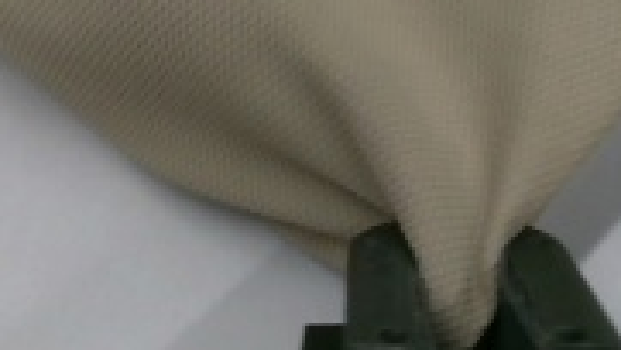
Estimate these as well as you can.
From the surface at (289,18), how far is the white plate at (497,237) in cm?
not visible
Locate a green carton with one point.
no green carton in this image
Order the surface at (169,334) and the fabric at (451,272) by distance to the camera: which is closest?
fabric at (451,272)
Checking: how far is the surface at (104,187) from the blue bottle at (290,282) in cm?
not in this picture
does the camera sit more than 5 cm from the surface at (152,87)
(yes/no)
yes
